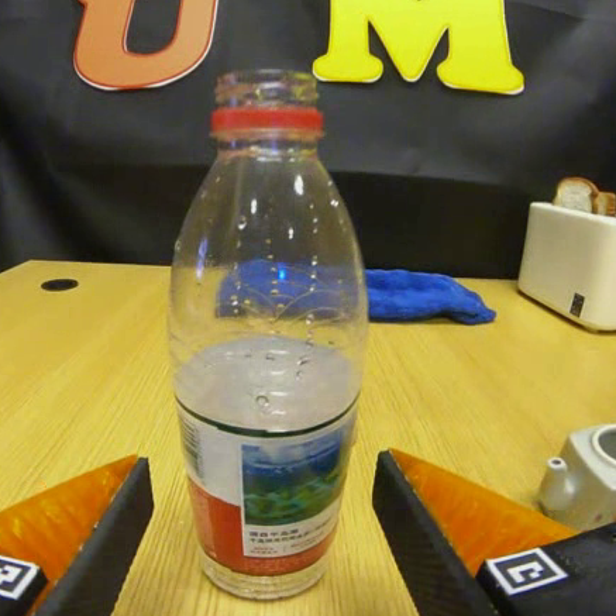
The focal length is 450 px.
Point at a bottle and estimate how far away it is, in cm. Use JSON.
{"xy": [268, 271], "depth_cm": 10.3}
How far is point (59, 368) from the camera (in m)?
0.338
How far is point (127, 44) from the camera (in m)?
0.620
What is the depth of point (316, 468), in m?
0.116
